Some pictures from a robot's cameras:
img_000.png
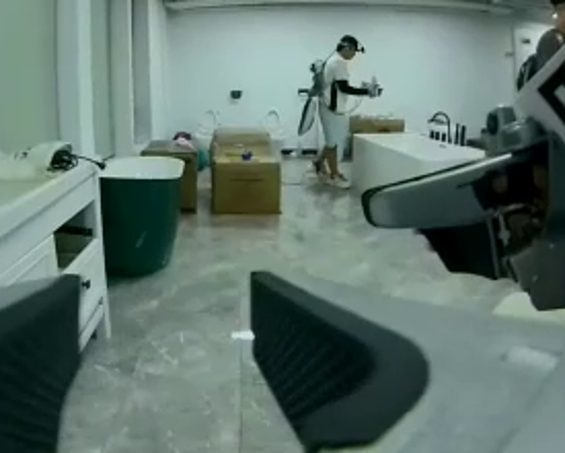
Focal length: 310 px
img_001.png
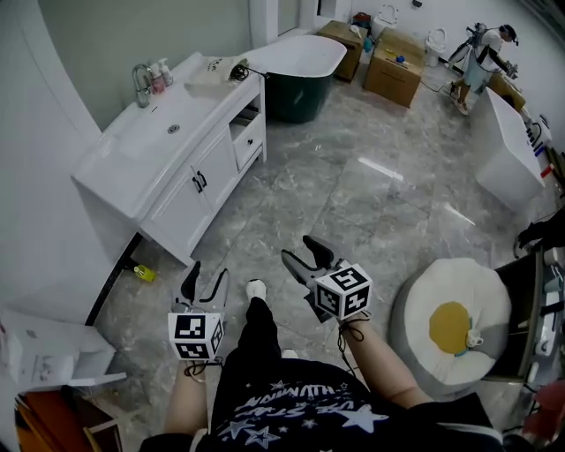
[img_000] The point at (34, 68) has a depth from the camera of 1.17 m.
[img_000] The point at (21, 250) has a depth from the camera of 0.56 m.
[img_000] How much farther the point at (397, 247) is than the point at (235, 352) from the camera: 1.02 m.
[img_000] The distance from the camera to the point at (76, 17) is 1.32 m.
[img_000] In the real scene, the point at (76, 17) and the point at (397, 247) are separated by 2.68 m, point to point.
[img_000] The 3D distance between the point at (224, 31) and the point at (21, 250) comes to 4.60 m.
